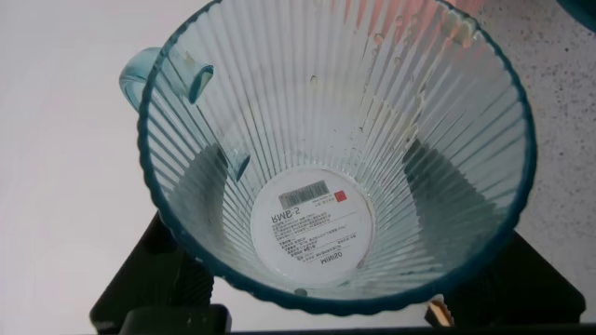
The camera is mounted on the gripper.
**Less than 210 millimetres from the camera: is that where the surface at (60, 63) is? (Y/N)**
N.

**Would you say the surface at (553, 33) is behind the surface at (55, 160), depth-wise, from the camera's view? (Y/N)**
N.

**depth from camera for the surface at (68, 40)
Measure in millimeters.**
308

